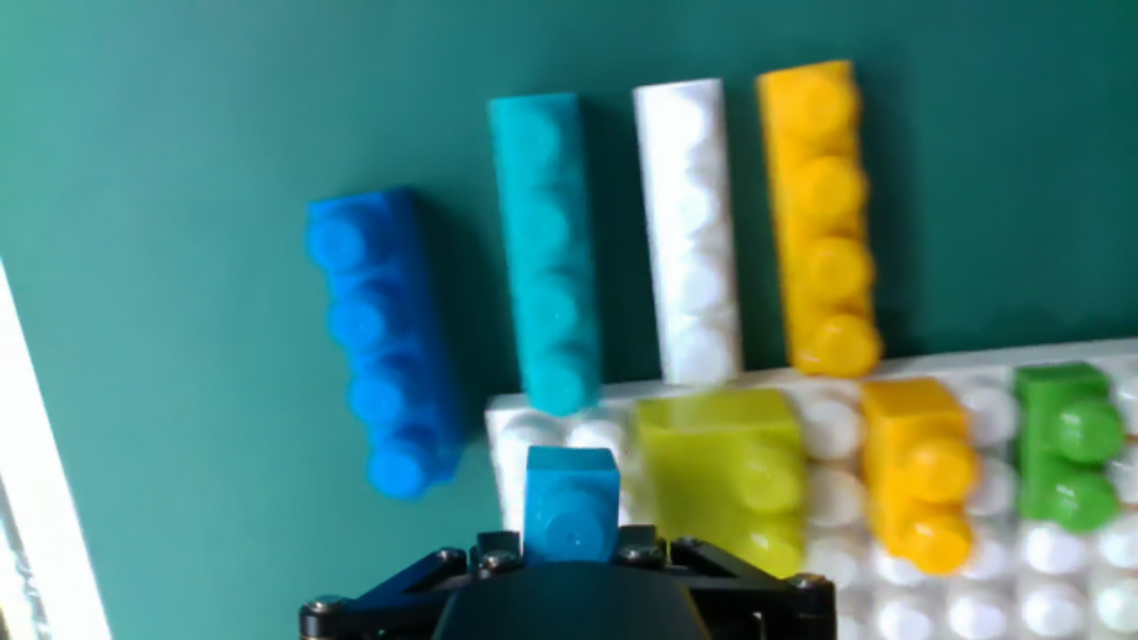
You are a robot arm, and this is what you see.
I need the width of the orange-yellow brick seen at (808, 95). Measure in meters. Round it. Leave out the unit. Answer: 0.03
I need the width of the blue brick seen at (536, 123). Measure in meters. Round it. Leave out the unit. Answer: 0.03
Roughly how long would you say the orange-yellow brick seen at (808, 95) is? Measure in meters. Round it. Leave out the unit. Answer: 0.13
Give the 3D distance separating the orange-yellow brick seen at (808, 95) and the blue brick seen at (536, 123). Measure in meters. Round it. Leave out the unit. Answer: 0.10
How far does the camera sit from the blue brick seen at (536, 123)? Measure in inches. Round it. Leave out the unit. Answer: 12
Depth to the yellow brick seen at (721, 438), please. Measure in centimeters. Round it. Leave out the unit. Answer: 31
